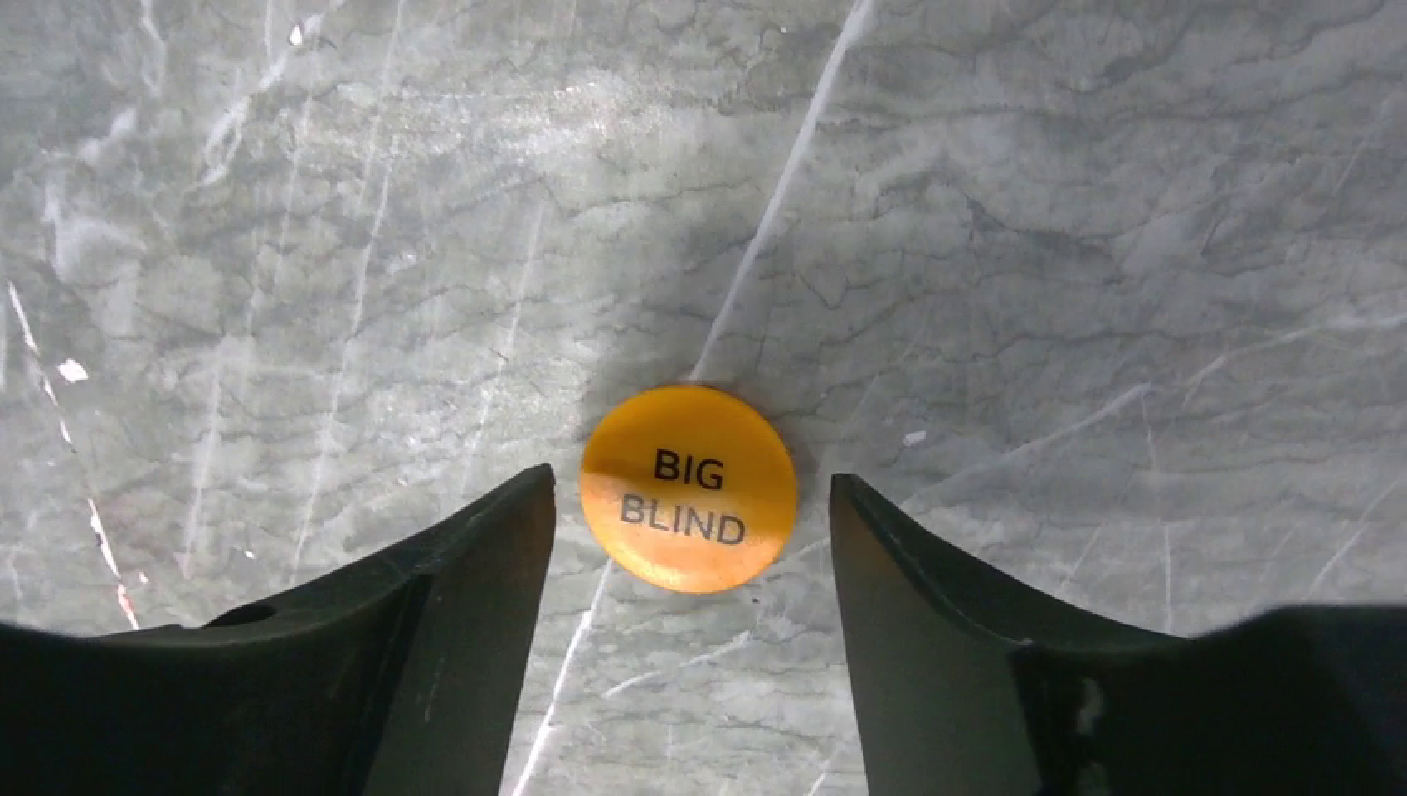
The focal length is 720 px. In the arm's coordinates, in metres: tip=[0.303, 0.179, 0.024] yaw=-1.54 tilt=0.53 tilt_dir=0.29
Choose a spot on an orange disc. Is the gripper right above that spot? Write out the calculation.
Orange disc: at (686, 488)
Going straight down, the gripper lands at: (692, 475)
Gap right in the image ≈ -0.002 m
Gap up in the image ≈ -0.003 m
Image right, in the arm's axes = (cos(yaw), sin(yaw)) = (cos(-1.54), sin(-1.54)) = (0.031, -1.000)
Image up, in the arm's axes = (-sin(yaw), cos(yaw)) = (1.000, 0.031)
Move = gap right * image right + gap up * image up = -0.002 * (0.031, -1.000) + (-0.003) * (1.000, 0.031) = (-0.003, 0.002) m
New position = tip + move = (0.303, 0.179) + (-0.003, 0.002) = (0.300, 0.181) m
Length of the move = sqrt((-0.003)^2 + 0.002^2) = 0.004 m
Lined up (within 0.02 m)? 0.004 < 0.02, so yes
